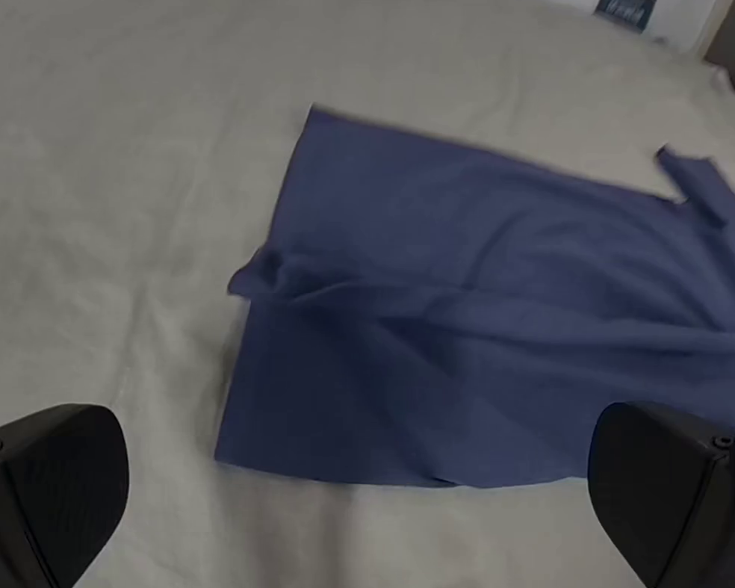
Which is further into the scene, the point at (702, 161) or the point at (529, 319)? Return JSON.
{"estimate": "point at (702, 161)"}
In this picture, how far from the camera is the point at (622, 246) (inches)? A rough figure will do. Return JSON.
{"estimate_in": 14}
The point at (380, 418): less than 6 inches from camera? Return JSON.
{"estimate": false}
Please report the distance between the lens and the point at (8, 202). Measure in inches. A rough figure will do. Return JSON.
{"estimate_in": 10}
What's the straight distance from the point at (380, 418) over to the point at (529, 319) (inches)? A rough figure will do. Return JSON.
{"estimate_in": 5}
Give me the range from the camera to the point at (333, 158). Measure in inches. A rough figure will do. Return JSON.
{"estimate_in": 13}
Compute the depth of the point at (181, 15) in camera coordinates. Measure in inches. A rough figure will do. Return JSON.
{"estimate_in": 17}
